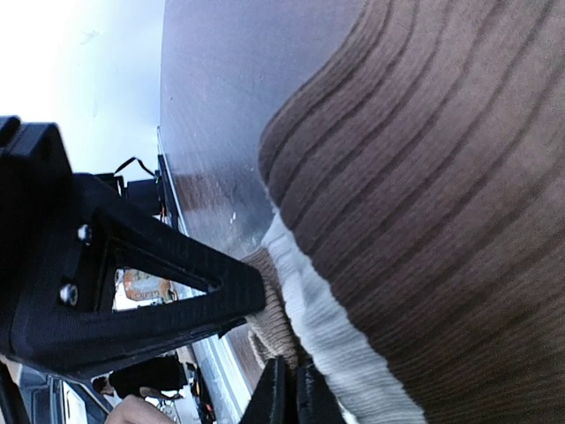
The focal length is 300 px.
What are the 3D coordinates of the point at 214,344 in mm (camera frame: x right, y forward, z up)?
(-72, 272, -134)

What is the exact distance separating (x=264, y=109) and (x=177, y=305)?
0.238 ft

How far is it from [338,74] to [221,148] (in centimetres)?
11.4

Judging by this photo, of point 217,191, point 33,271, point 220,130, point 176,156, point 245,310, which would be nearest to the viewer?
point 33,271

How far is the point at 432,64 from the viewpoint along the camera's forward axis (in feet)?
0.133

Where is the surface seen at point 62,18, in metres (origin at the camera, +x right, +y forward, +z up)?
(-0.429, 0.376, 0.364)

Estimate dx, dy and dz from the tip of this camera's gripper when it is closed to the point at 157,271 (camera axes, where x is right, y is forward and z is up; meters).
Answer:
(-0.053, 0.018, 0.030)

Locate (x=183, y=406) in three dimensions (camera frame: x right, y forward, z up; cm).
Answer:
(-35.2, 82.4, -66.7)

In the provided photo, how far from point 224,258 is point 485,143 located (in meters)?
0.087

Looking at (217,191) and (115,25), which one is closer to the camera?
(217,191)

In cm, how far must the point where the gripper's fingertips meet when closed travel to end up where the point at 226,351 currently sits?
16.6

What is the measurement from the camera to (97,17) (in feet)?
1.347

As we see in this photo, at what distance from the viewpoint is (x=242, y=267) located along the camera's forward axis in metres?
0.102

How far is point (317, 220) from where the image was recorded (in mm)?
70

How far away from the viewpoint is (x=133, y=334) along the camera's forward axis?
0.234 ft

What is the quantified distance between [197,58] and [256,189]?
0.469ft

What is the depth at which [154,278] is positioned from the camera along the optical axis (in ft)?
2.612

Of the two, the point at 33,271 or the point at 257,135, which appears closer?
the point at 33,271

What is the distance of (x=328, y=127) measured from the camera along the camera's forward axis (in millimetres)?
62

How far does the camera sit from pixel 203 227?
0.239 metres

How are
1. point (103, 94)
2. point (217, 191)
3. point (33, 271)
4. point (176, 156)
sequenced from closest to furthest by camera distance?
1. point (33, 271)
2. point (217, 191)
3. point (176, 156)
4. point (103, 94)

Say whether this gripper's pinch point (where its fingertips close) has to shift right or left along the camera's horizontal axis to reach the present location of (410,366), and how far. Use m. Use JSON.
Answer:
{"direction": "right", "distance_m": 0.024}

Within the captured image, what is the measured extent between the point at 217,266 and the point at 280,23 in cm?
8.3

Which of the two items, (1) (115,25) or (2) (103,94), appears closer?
(1) (115,25)

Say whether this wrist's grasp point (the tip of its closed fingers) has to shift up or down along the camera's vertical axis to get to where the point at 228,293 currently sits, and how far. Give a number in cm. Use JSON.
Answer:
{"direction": "up", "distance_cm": 2.7}

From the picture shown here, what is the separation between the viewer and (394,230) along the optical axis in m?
0.052

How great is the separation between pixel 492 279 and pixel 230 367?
245mm
